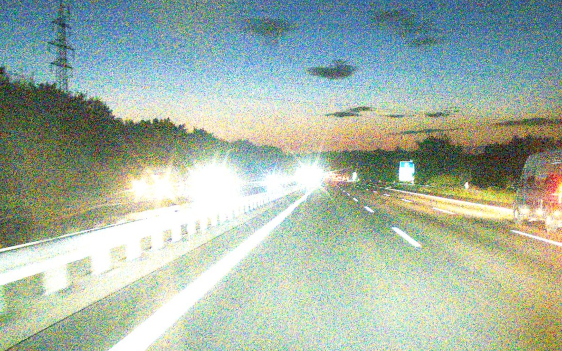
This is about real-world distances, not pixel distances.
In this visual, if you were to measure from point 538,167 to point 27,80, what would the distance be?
60.2 m

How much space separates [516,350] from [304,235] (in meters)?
13.4

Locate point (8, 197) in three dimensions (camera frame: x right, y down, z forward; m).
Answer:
(-19.11, 1.49, 56.01)

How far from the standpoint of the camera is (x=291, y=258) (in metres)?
14.6

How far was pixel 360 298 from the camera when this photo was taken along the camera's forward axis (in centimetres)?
993

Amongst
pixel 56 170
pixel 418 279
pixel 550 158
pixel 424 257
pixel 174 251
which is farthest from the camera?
pixel 56 170

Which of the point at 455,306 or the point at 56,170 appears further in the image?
the point at 56,170

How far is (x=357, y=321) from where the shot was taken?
8221 mm

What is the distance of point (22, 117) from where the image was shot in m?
70.7

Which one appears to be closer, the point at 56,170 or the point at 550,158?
the point at 550,158

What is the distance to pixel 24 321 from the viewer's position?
839cm

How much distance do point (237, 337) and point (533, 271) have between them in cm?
719

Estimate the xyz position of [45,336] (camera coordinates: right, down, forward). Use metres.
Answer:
(-2.21, 1.45, 7.46)

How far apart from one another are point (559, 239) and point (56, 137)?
65277 millimetres

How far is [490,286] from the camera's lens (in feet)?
35.8

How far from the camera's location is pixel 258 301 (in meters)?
9.58

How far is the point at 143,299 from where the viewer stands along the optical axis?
382 inches

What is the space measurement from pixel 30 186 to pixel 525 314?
214 ft

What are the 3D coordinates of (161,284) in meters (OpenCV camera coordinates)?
(-1.65, 1.45, 10.86)

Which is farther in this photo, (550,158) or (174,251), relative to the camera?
(550,158)

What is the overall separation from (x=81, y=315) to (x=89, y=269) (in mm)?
4621

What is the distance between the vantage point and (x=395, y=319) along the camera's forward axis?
8.33 m

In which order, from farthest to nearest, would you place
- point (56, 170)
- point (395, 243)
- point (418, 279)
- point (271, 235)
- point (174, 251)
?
point (56, 170)
point (271, 235)
point (395, 243)
point (174, 251)
point (418, 279)
